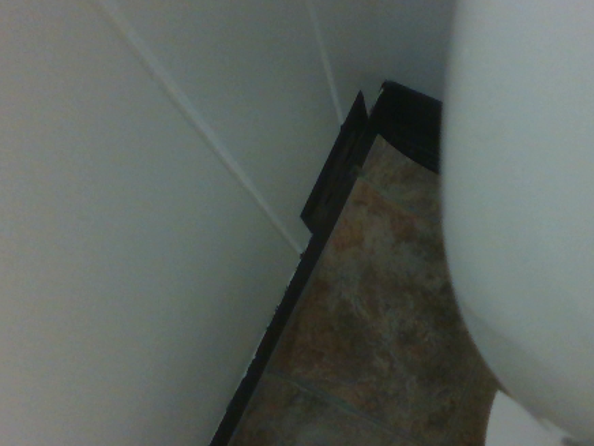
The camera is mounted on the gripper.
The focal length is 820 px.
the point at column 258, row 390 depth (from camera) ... 79.7 cm
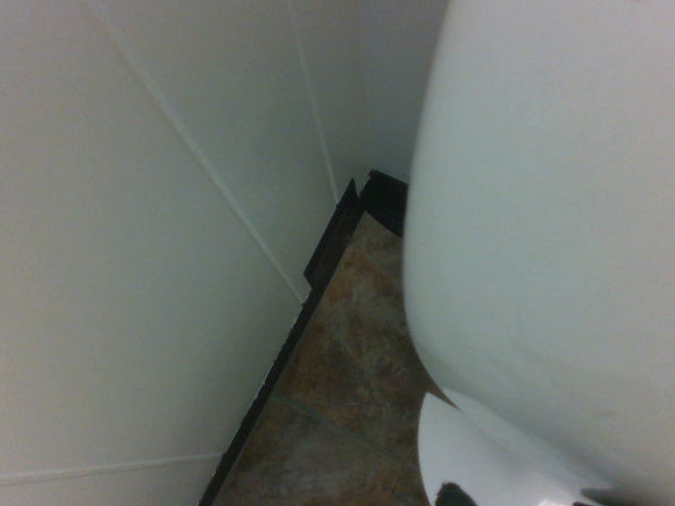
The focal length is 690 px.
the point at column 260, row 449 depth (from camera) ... 83.5 cm
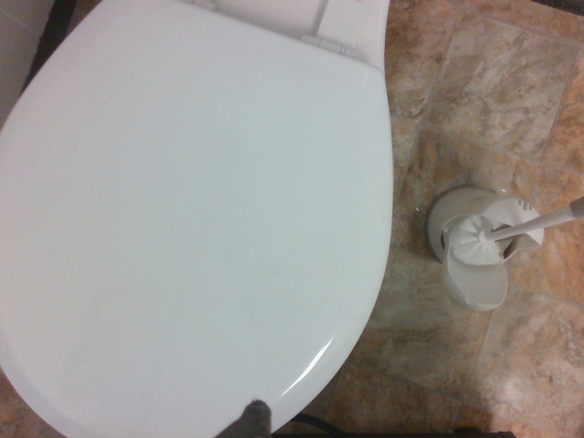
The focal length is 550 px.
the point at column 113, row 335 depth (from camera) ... 44.2 cm
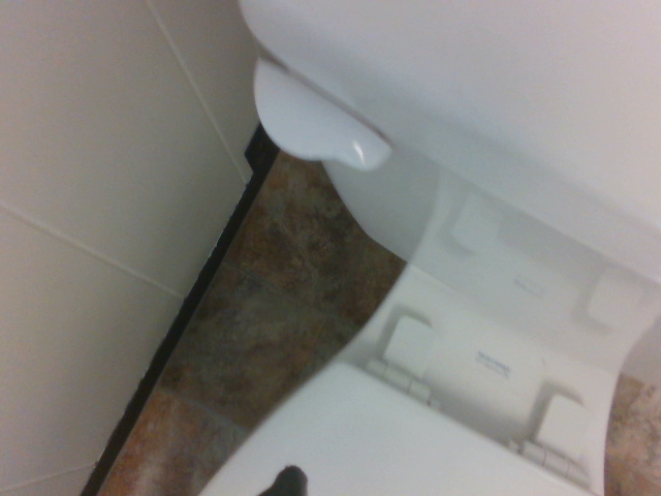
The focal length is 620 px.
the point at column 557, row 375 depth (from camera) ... 55.6 cm
